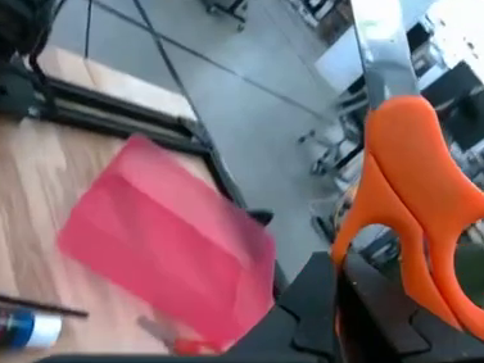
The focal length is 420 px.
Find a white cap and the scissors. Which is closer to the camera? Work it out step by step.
White cap: pixel (46, 330), depth ≈ 34.7 cm
Scissors: pixel (417, 198), depth ≈ 10.5 cm
Compare the depths: 10.5 < 34.7
Answer: scissors
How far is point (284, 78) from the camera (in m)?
4.92
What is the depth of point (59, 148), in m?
0.52
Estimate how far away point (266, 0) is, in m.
5.30
